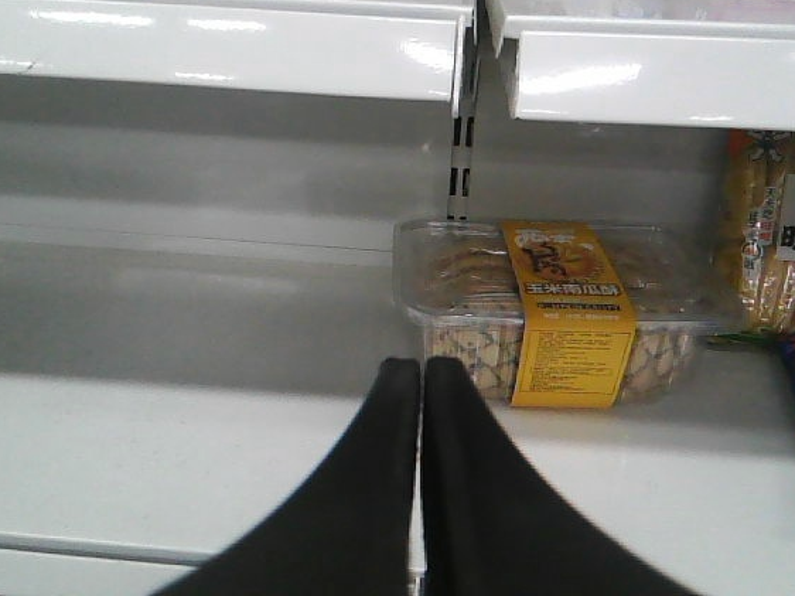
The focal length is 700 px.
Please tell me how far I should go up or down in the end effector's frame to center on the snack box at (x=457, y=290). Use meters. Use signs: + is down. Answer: +0.143
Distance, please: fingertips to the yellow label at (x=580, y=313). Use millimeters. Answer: 350
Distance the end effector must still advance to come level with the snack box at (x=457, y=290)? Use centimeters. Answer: 33.9
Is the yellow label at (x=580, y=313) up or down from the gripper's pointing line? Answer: down
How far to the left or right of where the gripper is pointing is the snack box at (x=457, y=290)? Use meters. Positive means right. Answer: +0.028
